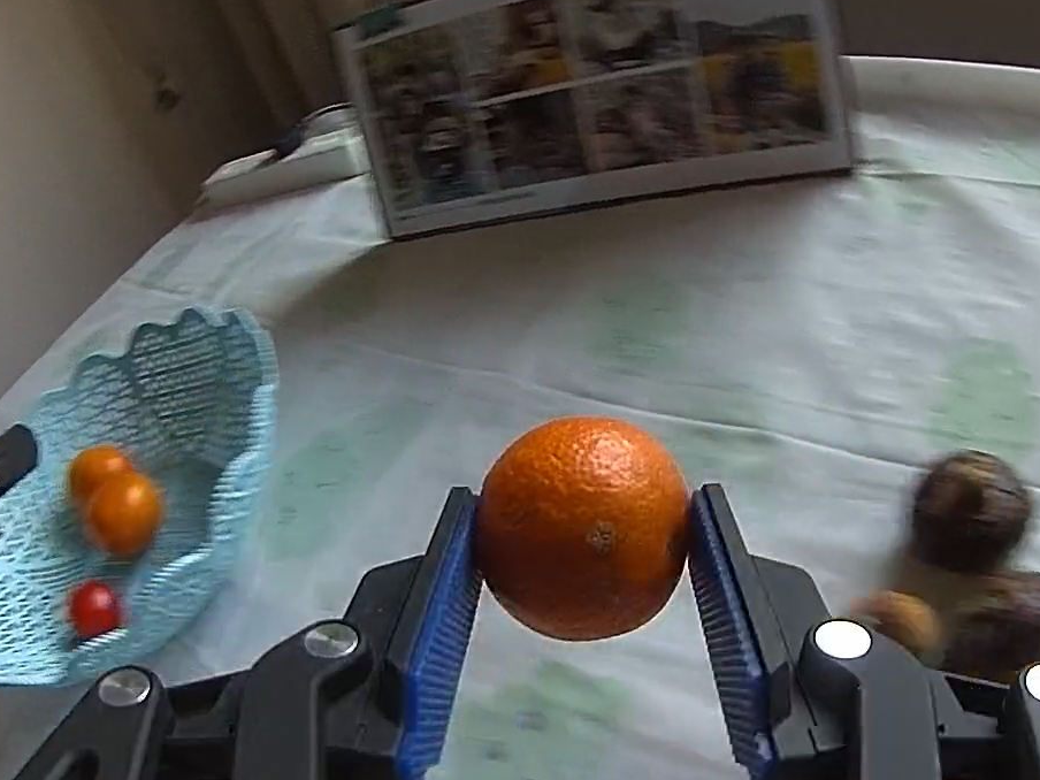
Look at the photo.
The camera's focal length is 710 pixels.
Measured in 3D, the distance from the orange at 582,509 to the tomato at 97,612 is 26.1 cm.
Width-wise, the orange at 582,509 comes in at 3.4 cm.
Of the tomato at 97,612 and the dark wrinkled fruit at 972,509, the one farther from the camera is the tomato.
